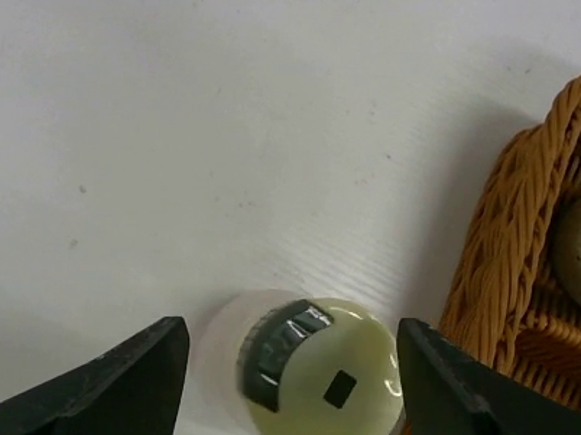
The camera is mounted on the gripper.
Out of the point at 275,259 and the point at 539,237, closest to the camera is the point at 539,237.
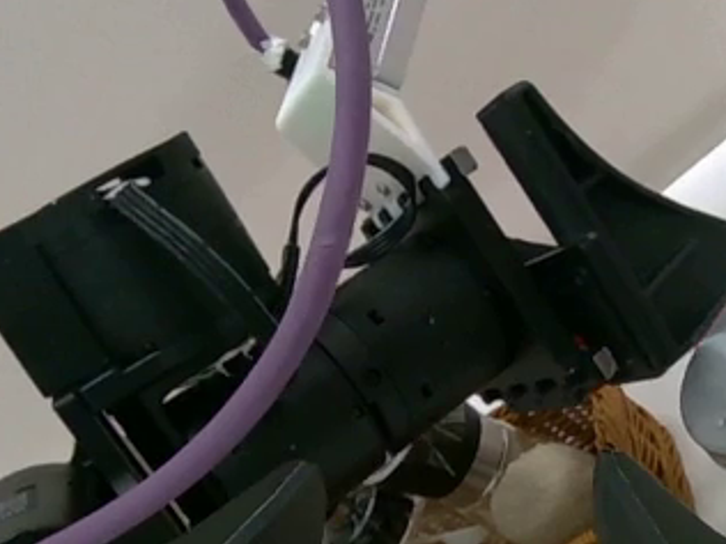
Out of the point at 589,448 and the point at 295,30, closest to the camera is the point at 589,448.
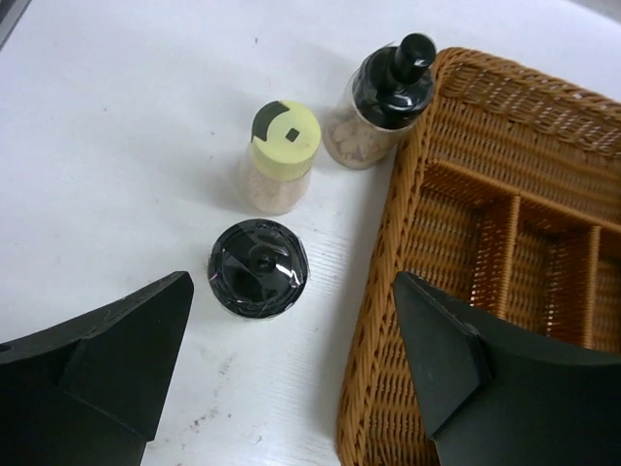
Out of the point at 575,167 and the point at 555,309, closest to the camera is the point at 555,309.
